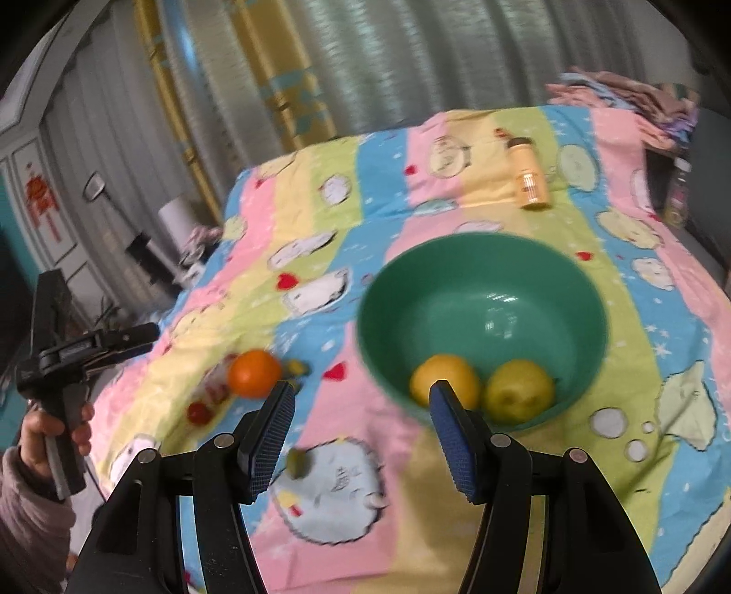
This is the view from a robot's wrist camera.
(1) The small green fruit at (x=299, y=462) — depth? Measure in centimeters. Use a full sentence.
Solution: The small green fruit at (x=299, y=462) lies at roughly 22.2 cm from the camera.
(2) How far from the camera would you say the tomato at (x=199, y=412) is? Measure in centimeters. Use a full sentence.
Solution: The camera sees the tomato at (x=199, y=412) at a depth of 29.1 cm.
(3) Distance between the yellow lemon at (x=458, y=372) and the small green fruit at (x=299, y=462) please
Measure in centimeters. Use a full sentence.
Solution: The yellow lemon at (x=458, y=372) and the small green fruit at (x=299, y=462) sit about 15.7 cm from each other.
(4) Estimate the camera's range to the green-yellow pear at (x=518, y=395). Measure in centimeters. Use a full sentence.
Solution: The z-distance from the camera to the green-yellow pear at (x=518, y=395) is 16.6 cm.
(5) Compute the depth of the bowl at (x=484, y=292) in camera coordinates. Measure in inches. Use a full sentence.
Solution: The bowl at (x=484, y=292) appears at a camera distance of 11.3 in.
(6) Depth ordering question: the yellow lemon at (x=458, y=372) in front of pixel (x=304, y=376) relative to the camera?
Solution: yes
